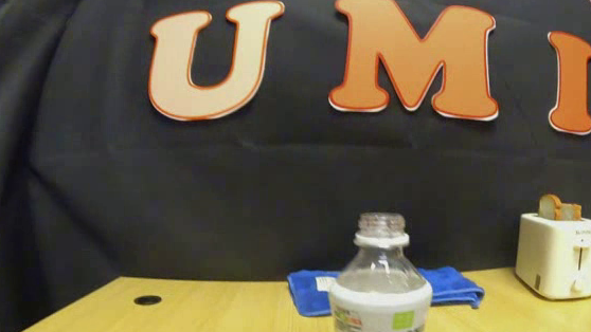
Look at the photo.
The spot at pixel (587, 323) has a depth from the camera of 33.1 centimetres.
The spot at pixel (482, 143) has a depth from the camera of 66.9 centimetres.
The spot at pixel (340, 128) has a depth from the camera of 68.9 centimetres.
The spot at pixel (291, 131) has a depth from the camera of 69.9 centimetres.
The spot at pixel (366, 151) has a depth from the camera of 68.8 centimetres.
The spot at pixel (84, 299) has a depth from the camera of 52.4 centimetres.
